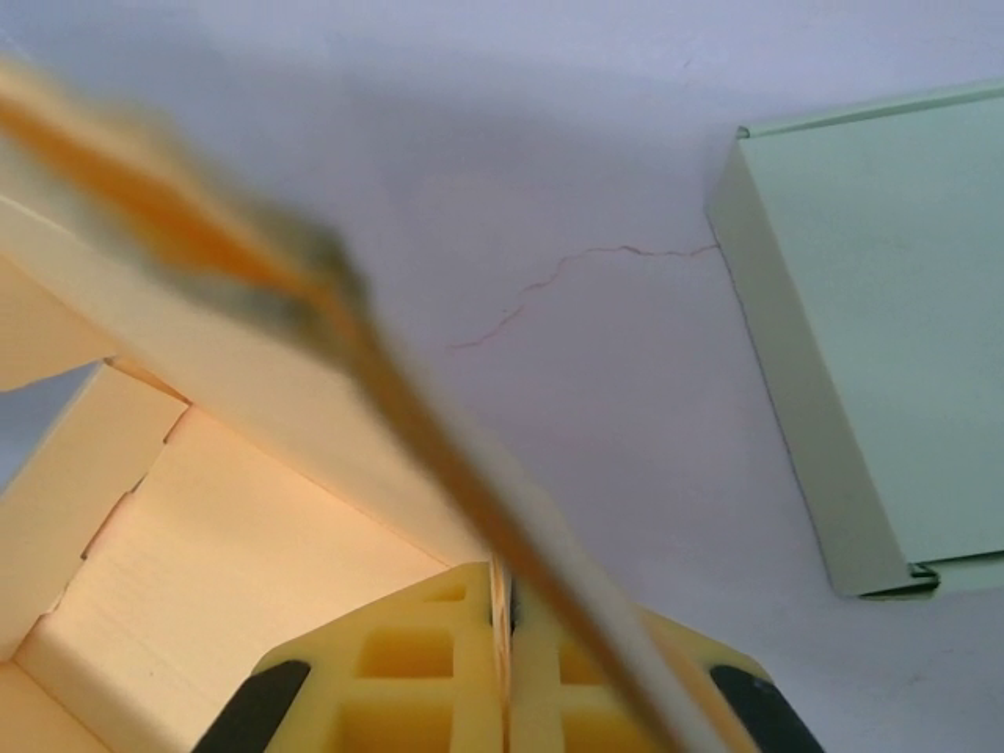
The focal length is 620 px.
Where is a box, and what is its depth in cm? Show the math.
Pixel: (858, 218)
Edge pixels: (856, 109), (856, 595)
Size in pixels = 595 - 109 = 486 px
Real size ≈ 15.6 cm
Distance from the camera = focal length · real size / size in pixels = 620 · 15.6 / 486 = 19.9 cm
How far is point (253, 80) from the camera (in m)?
0.302
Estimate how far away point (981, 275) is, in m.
0.176
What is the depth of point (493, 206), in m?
0.255
